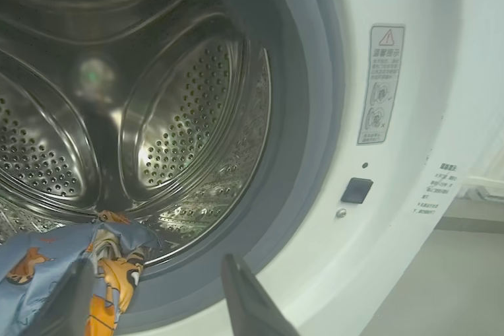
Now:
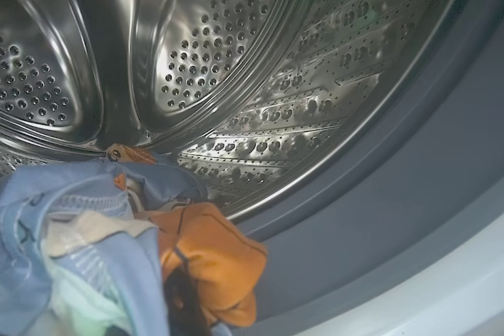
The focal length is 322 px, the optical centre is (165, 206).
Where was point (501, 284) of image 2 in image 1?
[302, 283]
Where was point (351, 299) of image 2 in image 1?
[204, 286]
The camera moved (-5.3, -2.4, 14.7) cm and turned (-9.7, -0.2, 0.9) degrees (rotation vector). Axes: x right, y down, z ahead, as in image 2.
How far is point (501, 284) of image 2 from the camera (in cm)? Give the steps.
Same point in image 1: (302, 283)
Lens distortion: too large to triangulate
Depth by eye ≈ 17.0 cm
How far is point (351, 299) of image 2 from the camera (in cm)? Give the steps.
Same point in image 1: (204, 286)
Lens distortion: small
With the camera's turn undone = (204, 286) rotated by (9.7, 0.2, -0.9) degrees = (205, 229)
Shift in x = 205 − 351 = -146 px
Pixels from centre = 205 − 165 = 40 px
Depth = (focal length × move right − pixels from centre × move ahead) / shift = (322 × (-5.3) − 40 × 14.7) / (-146) = (-1706.6 − 588) / (-146) = -2294.6 / (-146) = 15.7 cm
